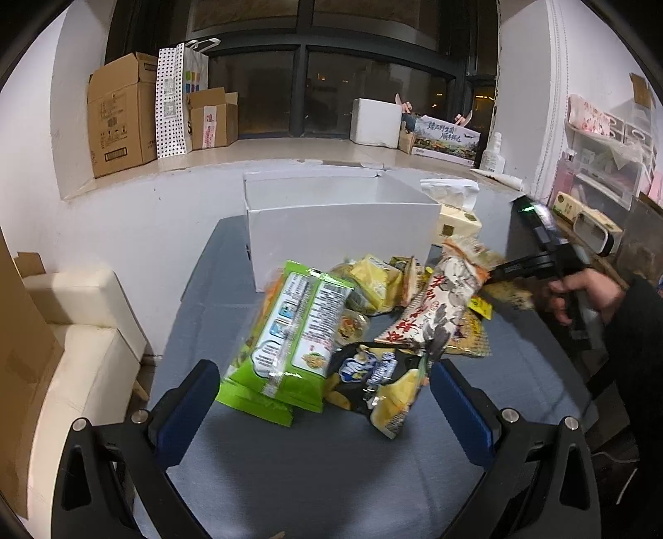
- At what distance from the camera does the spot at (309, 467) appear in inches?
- Roughly 6.8 inches
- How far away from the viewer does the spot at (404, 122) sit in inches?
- Roughly 29.8 inches
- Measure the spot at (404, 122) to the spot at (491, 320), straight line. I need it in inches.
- Roughly 30.6 inches
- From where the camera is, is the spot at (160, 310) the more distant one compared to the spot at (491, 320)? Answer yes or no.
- Yes
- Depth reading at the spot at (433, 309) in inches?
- Roughly 9.7 inches
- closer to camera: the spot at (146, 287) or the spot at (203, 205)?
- The spot at (203, 205)
